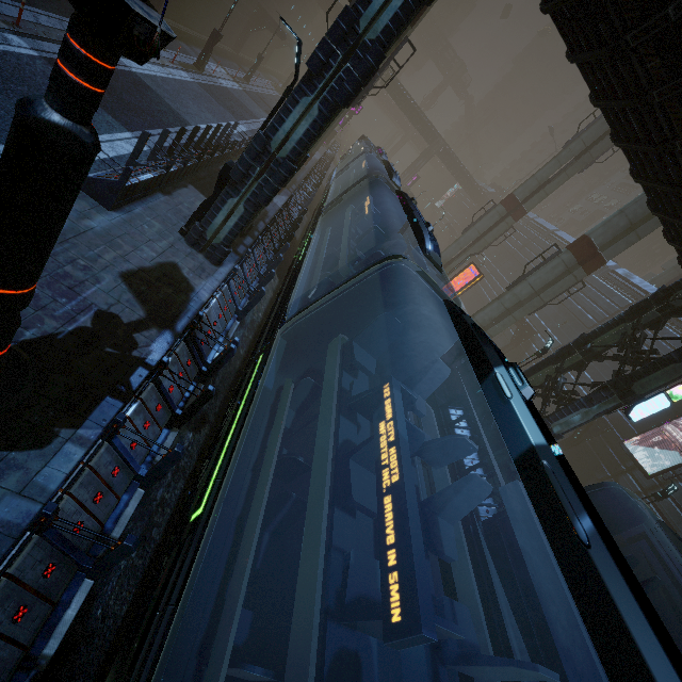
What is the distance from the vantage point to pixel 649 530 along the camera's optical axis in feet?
63.3

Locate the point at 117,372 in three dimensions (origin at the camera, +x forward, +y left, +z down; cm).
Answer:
(603, 395, 56)

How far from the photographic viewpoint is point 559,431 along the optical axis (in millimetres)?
13289

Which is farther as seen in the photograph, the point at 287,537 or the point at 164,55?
the point at 164,55

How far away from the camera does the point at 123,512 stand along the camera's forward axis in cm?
471

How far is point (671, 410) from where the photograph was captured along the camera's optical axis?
21875 mm

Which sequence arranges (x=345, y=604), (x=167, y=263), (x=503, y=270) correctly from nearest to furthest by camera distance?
(x=345, y=604) → (x=167, y=263) → (x=503, y=270)

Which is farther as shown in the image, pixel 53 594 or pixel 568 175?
pixel 568 175

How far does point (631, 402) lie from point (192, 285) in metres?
15.2

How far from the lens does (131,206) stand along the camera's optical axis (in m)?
9.02

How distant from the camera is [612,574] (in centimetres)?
197

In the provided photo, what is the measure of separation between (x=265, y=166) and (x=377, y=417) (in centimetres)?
1041

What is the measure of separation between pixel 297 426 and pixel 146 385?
8.01 feet

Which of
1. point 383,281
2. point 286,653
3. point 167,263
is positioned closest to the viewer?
point 286,653

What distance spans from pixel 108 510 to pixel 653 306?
1759 cm

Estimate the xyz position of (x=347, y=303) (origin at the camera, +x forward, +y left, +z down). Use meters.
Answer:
(6.03, -0.12, -0.67)

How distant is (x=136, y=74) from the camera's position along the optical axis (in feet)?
47.5

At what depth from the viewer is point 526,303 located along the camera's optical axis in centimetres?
2073

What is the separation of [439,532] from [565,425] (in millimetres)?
12220

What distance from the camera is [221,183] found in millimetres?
9016

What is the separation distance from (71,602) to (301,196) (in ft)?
61.3

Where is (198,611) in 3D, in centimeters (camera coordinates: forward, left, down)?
(301, 126, 238)
